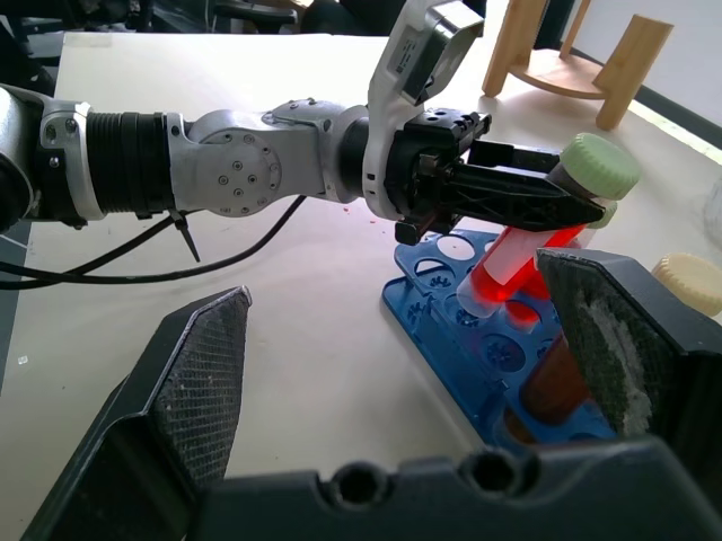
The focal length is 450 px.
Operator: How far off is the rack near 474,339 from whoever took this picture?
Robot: From the lens, the rack near 474,339 is about 0.250 metres away.
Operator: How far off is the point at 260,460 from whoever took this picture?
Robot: From the lens, the point at 260,460 is about 0.231 metres away.
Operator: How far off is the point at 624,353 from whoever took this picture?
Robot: From the lens, the point at 624,353 is about 0.070 metres away.
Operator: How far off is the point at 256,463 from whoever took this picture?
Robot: From the lens, the point at 256,463 is about 0.230 metres away.
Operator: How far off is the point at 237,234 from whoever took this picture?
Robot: From the lens, the point at 237,234 is about 0.347 metres away.
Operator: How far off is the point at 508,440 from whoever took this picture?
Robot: From the lens, the point at 508,440 is about 0.235 metres away.
